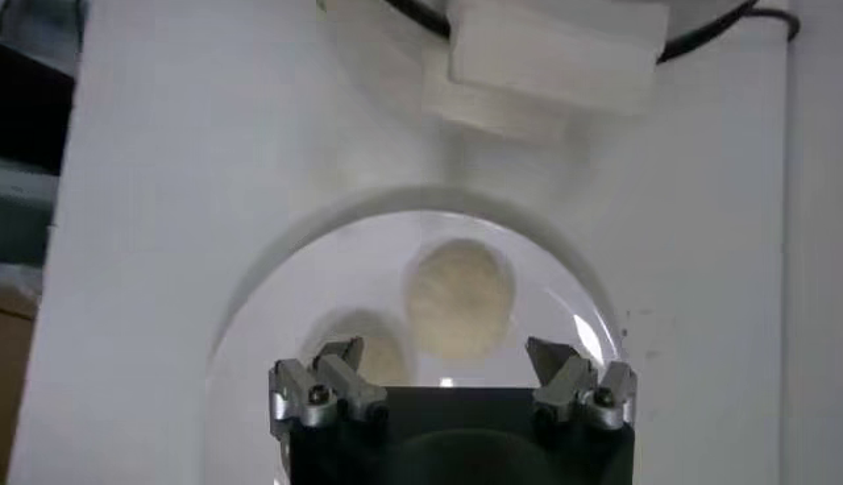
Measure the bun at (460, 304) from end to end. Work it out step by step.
Real size ≈ 9.1 cm
Edges: (460, 240), (460, 357)
Size in the image = 357 - 240 = 117 px
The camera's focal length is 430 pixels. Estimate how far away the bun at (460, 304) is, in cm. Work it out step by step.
Depth = focal length × real size / size in the image = 430 × 9.1 / 117 = 33.4 cm
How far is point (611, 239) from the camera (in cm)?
36.0
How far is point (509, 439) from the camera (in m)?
0.135
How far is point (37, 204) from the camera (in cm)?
81.7
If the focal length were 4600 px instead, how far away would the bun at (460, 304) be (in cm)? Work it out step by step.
Depth = focal length × real size / size in the image = 4600 × 9.1 / 117 = 357.8 cm
